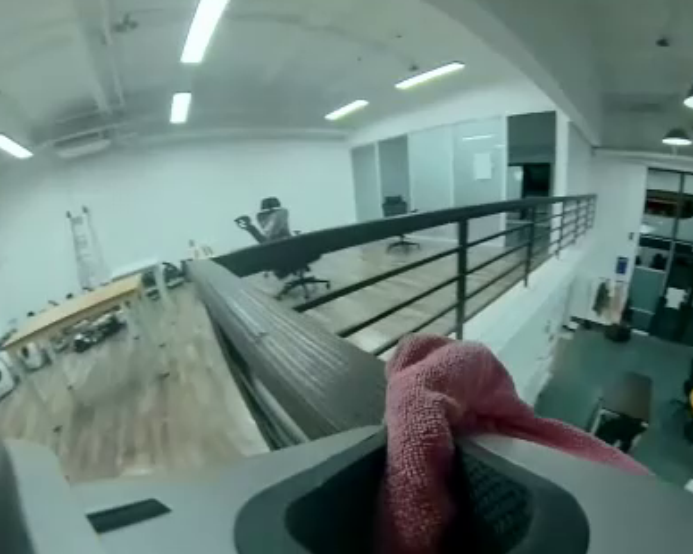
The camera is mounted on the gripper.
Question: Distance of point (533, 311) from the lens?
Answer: 205 centimetres.

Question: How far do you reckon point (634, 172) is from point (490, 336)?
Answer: 748 centimetres.

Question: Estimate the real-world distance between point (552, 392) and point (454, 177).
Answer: 526 centimetres.

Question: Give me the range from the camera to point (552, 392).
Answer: 443 centimetres.

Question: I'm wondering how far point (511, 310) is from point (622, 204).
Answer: 677 centimetres.

